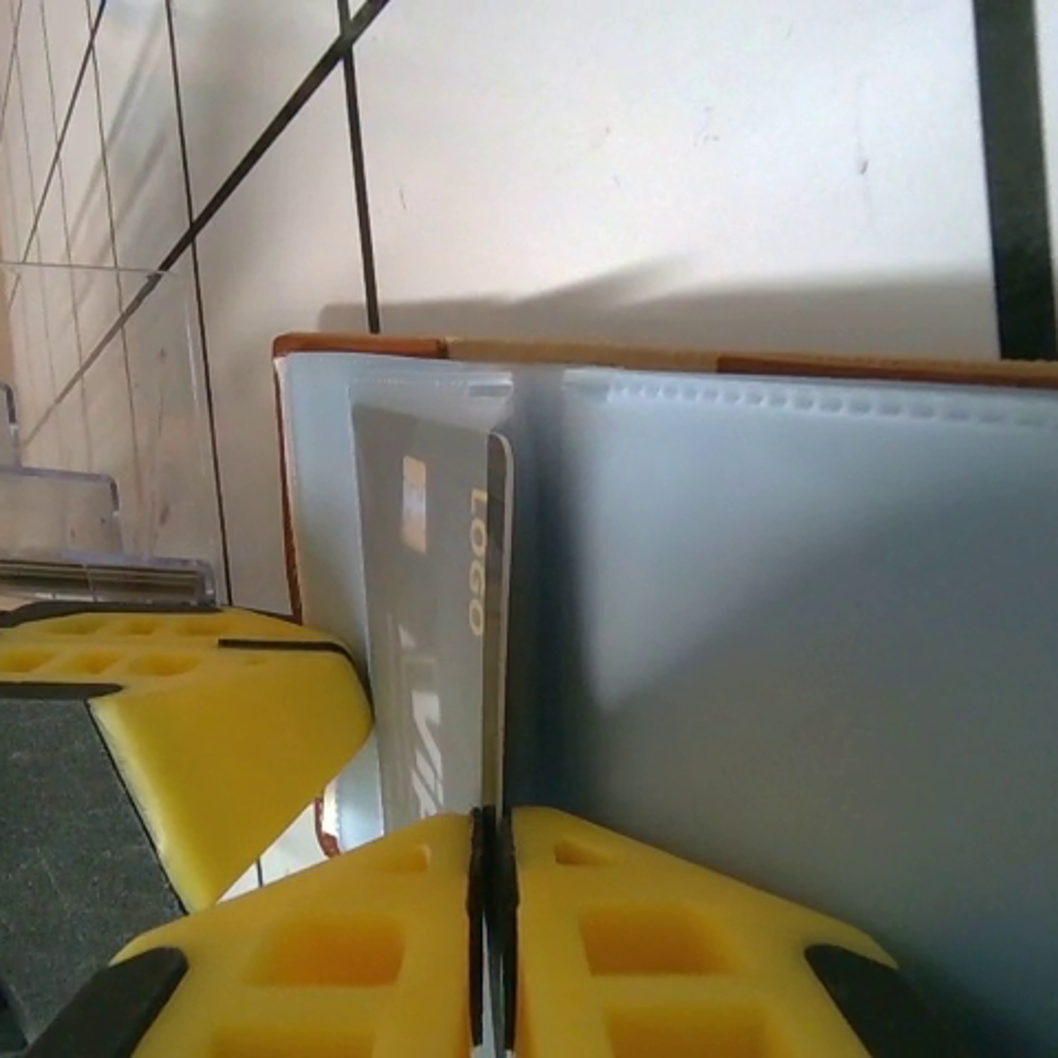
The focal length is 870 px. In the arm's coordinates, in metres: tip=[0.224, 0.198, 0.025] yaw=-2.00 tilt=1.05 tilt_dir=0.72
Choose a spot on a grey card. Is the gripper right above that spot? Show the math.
Grey card: pixel (437, 598)
Spot straight below the gripper: (623, 820)
Error right in the image ≈ -0.009 m
Error up in the image ≈ 0.028 m
Image right, in the arm's axes = (cos(yaw), sin(yaw)) = (cos(-2.00), sin(-2.00)) = (-0.416, -0.909)
Image up, in the arm's axes = (-sin(yaw), cos(yaw)) = (0.909, -0.416)
Move = error right · image right + error up · image up = -0.009 · (-0.416, -0.909) + 0.028 · (0.909, -0.416) = (0.029, -0.003) m
Goal = tip + move = (0.224, 0.198) + (0.029, -0.003) = (0.253, 0.195) m
Length of the move = √(0.029² + (-0.003)²) = 0.029 m
Lined up (within 0.02 m)? 0.029 ≥ 0.02, so no
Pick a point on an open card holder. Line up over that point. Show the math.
Open card holder: pixel (832, 664)
Spot straight below the gripper: (623, 820)
Error right in the image ≈ 0.038 m
Error up in the image ≈ 0.028 m
Image right, in the arm's axes = (cos(yaw), sin(yaw)) = (cos(-2.00), sin(-2.00)) = (-0.416, -0.909)
Image up, in the arm's axes = (-sin(yaw), cos(yaw)) = (0.909, -0.416)
Move = error right · image right + error up · image up = 0.038 · (-0.416, -0.909) + 0.028 · (0.909, -0.416) = (0.010, -0.046) m
Goal = tip + move = (0.224, 0.198) + (0.010, -0.046) = (0.234, 0.152) m
Length of the move = √(0.010² + (-0.046)²) = 0.047 m
Lined up before the move (within 0.02 m)? 0.047 ≥ 0.02, so no
